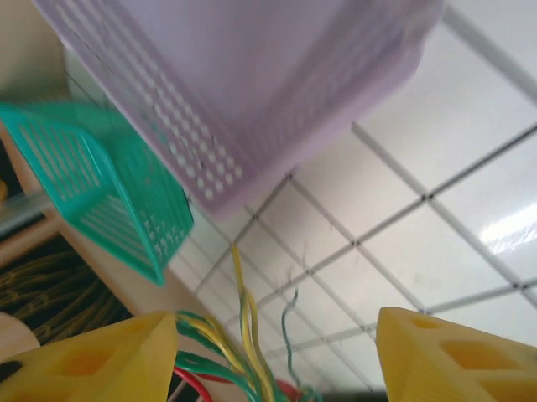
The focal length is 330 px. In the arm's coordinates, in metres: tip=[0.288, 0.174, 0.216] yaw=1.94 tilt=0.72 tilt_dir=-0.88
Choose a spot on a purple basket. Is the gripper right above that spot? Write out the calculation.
Purple basket: pixel (236, 88)
Spot straight below the gripper: (470, 104)
Error right in the picture: about -0.205 m
Error up in the picture: about -0.028 m, ignoring height (the point only appears above the landing spot because of the viewpoint)
Picture right, in the arm's axes = (cos(yaw), sin(yaw)) = (cos(1.94), sin(1.94)) = (-0.361, 0.933)
Picture up, in the arm's axes = (-sin(yaw), cos(yaw)) = (-0.933, -0.361)
Move = error right * picture right + error up * picture up = -0.205 * (-0.361, 0.933) + (-0.028) * (-0.933, -0.361) = (0.100, -0.181) m
New position = tip + move = (0.288, 0.174) + (0.100, -0.181) = (0.388, -0.007) m
Length of the move = sqrt(0.100^2 + (-0.181)^2) = 0.207 m
Lined up (within 0.02 m)? 0.207 >= 0.02, so no
